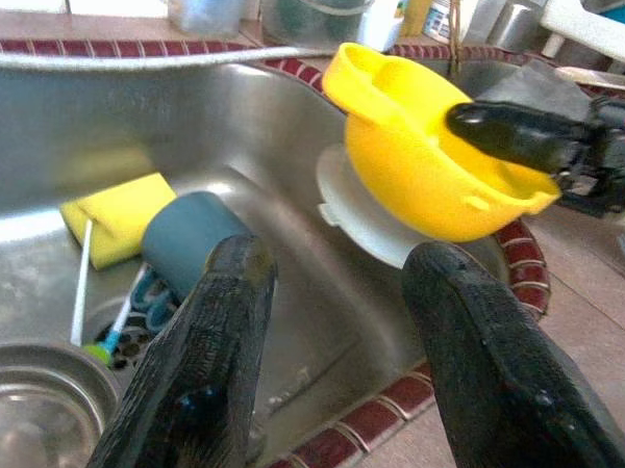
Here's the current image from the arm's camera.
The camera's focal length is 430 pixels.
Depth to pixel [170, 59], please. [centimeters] 33.9
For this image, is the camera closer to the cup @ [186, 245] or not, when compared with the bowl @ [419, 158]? no
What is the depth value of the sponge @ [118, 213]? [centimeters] 35.9
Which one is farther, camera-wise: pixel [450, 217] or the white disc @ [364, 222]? white disc @ [364, 222]
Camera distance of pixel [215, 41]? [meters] 0.383
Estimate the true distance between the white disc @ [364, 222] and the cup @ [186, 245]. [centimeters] 15.1
